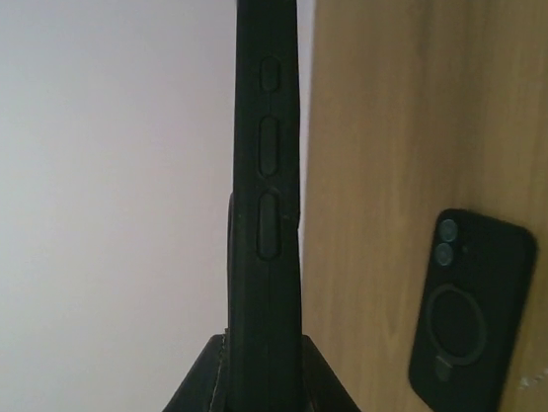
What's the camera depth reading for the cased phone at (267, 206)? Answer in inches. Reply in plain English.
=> I'd estimate 2.5 inches.
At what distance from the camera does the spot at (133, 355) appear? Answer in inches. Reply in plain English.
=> Around 21.2 inches.
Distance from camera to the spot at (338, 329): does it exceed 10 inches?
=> yes
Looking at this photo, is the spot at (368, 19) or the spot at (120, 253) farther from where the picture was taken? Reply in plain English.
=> That's the spot at (120, 253).
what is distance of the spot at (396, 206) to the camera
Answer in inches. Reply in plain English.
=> Looks like 13.9 inches.
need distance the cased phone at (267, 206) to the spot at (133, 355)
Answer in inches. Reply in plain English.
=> The distance is about 22.0 inches.
